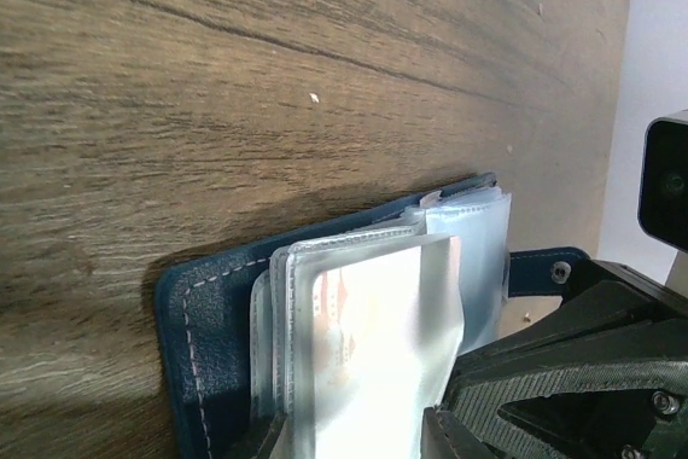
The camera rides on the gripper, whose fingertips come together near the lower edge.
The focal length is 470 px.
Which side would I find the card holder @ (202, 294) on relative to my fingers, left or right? Pretty sure it's left.
